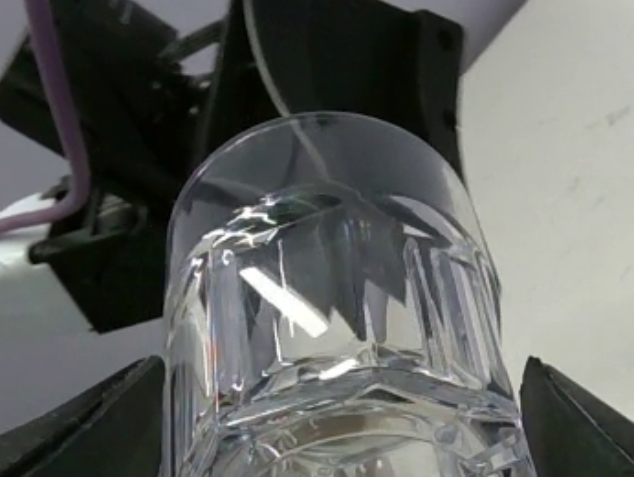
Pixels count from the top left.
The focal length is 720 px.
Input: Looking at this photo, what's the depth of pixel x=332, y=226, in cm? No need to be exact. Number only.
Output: 14
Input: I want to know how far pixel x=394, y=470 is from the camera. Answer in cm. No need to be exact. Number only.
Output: 12
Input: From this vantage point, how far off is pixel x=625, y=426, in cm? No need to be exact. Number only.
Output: 10
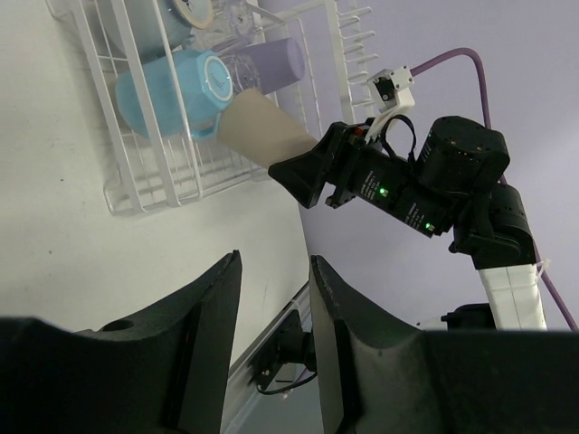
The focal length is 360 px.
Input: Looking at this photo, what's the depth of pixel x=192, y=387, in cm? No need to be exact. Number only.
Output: 8
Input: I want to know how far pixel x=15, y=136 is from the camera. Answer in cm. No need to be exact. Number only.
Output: 33
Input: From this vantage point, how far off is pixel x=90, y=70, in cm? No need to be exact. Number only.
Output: 41
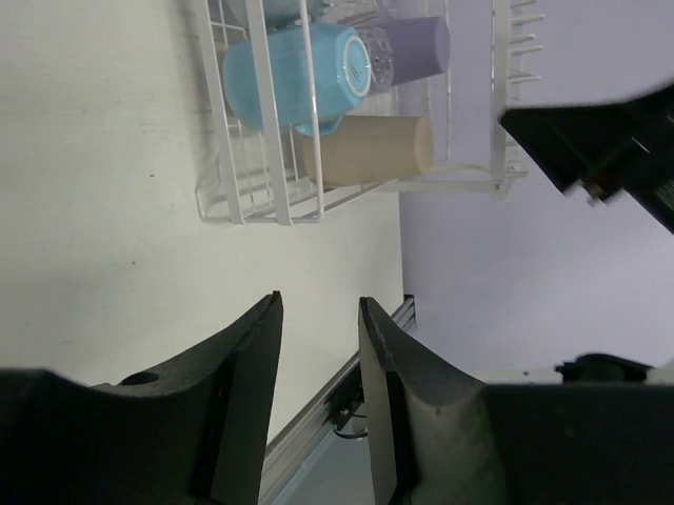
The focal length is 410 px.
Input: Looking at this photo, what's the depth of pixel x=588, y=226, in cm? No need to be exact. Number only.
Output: 74
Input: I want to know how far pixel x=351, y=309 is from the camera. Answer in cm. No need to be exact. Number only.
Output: 69
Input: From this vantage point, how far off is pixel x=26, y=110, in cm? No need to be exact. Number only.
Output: 27
